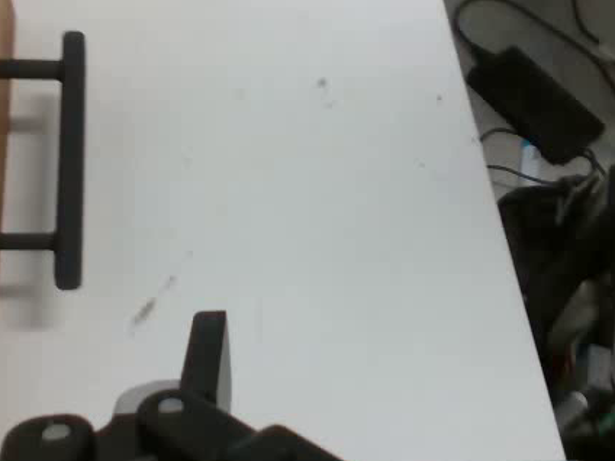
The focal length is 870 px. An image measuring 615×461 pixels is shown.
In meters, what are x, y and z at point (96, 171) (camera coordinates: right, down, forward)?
(-0.139, -0.039, 0.573)

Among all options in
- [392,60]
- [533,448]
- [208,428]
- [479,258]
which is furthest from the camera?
[392,60]

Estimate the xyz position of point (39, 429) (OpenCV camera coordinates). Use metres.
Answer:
(-0.039, 0.029, 0.129)

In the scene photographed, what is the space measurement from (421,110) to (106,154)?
0.224 metres

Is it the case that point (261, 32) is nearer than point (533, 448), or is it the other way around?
point (533, 448)

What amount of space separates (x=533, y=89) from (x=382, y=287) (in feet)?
3.822

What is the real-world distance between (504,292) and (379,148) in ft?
0.434

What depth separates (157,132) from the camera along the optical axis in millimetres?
596

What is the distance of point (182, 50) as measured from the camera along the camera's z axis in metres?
0.639

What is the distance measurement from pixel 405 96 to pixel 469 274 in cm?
15.0

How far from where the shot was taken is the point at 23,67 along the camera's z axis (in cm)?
52.4

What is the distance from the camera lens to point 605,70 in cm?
174.1

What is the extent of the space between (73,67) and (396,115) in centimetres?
23.1

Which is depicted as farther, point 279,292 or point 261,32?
point 261,32

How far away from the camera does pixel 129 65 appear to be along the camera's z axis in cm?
62.4

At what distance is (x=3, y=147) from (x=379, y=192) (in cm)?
24.7

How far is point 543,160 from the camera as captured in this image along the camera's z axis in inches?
60.52

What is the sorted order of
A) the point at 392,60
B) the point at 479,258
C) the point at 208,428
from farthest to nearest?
the point at 392,60 > the point at 479,258 > the point at 208,428

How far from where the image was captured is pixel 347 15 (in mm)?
677

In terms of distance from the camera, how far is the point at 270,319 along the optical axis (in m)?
0.531

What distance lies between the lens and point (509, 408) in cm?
51.6

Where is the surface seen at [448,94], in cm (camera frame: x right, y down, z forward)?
(10.3, -9.9, 64.3)

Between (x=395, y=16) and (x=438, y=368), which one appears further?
(x=395, y=16)
